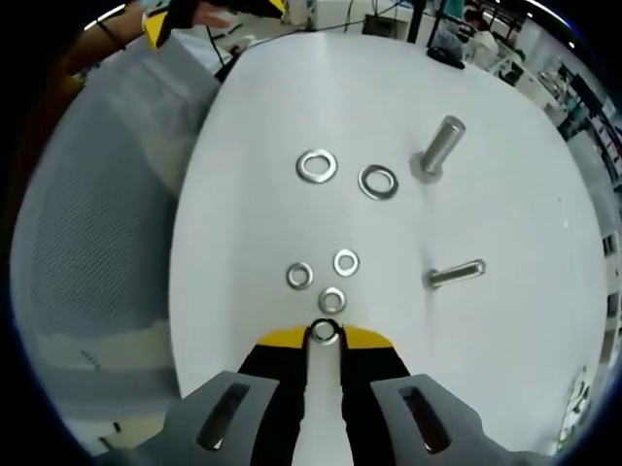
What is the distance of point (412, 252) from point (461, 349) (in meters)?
0.100

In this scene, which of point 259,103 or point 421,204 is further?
point 259,103

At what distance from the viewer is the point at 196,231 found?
16.1 cm

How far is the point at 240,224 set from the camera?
162 millimetres

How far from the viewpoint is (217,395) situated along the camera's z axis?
47 mm

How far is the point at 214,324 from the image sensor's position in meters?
0.137

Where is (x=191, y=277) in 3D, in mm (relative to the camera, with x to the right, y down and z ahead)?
(-107, 34, 149)

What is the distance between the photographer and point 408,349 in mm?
129

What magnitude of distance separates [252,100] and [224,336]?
269 mm

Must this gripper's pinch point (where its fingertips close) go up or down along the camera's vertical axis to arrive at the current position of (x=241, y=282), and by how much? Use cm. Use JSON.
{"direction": "up", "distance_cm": 2.7}

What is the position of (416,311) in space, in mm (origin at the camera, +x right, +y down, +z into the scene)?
(75, 57, 138)

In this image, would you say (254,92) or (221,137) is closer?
(221,137)

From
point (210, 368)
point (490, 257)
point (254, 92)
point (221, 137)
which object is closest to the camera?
point (210, 368)

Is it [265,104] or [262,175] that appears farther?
[265,104]

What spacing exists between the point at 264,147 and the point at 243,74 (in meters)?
0.205

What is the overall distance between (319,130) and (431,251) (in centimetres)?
15.8

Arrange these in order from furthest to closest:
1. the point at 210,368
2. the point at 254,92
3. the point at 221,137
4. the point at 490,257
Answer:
the point at 254,92 → the point at 221,137 → the point at 490,257 → the point at 210,368

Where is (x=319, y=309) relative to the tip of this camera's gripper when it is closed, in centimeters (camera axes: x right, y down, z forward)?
(-0.3, -1.0, 1.6)

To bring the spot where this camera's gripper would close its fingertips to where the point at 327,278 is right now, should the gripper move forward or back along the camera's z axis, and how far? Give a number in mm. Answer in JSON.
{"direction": "forward", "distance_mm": 22}

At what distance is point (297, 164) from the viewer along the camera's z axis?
7.00 inches

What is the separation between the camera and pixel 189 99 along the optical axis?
194mm

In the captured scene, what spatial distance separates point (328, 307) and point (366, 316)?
0.029 meters

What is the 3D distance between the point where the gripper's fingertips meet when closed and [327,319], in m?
0.010

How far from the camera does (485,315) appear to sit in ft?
0.434

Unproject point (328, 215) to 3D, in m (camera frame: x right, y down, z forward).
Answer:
(0.009, -0.018, 0.163)

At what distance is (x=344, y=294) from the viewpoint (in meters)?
0.144

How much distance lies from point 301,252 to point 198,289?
92 millimetres
